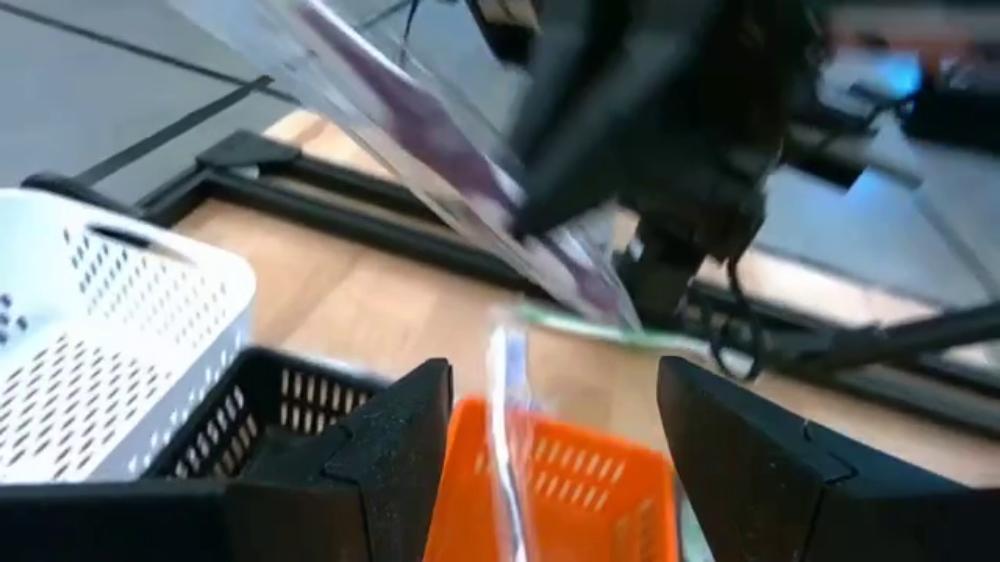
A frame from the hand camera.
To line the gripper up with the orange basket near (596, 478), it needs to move 3.8 centimeters right.
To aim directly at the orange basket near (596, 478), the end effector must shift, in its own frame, down.
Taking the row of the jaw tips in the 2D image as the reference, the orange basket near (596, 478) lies below it.
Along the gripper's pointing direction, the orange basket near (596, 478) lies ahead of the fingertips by 11.9 centimeters.
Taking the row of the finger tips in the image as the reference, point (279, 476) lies below it.
